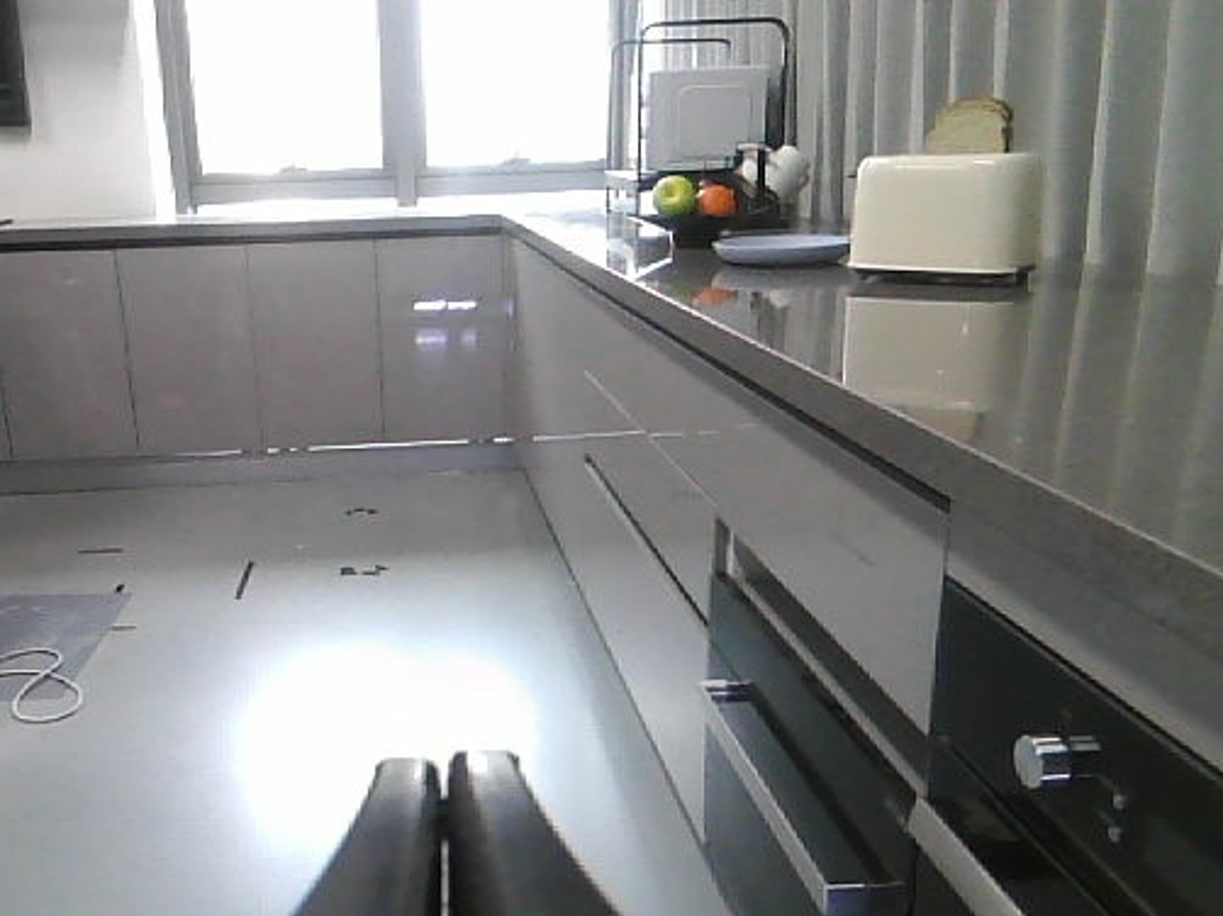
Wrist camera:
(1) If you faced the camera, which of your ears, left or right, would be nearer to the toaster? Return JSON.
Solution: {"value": "left"}
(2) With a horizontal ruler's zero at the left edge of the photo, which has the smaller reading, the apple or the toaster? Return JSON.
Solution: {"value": "the apple"}
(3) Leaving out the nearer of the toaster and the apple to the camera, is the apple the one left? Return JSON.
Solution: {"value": "yes"}
